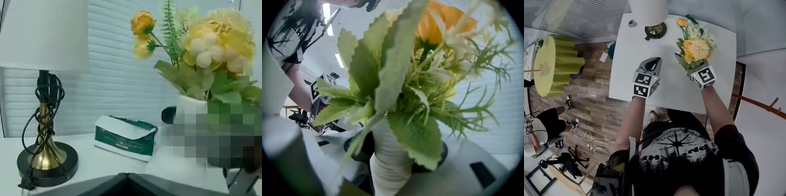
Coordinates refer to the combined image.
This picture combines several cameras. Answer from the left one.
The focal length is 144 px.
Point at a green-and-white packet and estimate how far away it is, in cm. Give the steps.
Pixel: (126, 136)
Opposite edges: (95, 129), (154, 144)
Size in pixels = sqrt((154 - 95)^2 + (144 - 129)^2) = 61 px
True size ≈ 15.1 cm
Depth = focal length * true size / size in pixels = 144 * 15.1 / 61 = 35.6 cm
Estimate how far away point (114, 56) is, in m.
0.431
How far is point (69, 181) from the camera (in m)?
0.249
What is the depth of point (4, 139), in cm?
32.3
